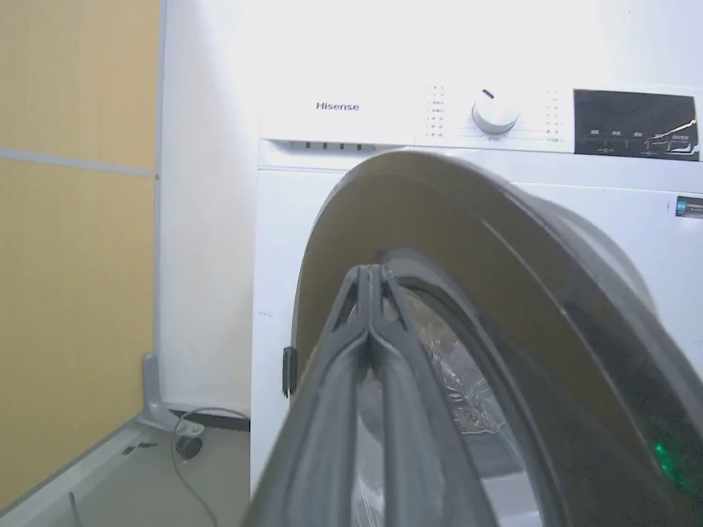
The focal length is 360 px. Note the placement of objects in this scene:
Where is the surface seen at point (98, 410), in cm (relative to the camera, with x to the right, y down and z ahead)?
(-63.7, 37.3, 93.0)

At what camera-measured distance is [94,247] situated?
88.5 cm

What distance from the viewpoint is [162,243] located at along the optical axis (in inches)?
42.78

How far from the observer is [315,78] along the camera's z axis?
47.2 cm

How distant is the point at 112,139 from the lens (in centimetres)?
90.0

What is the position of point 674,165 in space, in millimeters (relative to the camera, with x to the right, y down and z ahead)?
(391, -118, 390)

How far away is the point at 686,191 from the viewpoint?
390 millimetres

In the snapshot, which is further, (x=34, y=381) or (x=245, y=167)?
(x=245, y=167)

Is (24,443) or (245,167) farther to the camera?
(245,167)

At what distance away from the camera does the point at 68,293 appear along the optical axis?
0.828 meters

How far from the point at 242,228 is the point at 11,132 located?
0.519 m

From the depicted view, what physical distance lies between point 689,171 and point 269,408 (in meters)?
0.616

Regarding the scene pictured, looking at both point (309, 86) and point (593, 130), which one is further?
point (309, 86)

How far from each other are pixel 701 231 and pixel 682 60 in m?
0.645

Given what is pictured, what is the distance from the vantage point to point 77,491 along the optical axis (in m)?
0.875

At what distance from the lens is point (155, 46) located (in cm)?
99.2

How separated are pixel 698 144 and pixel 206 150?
3.530 feet
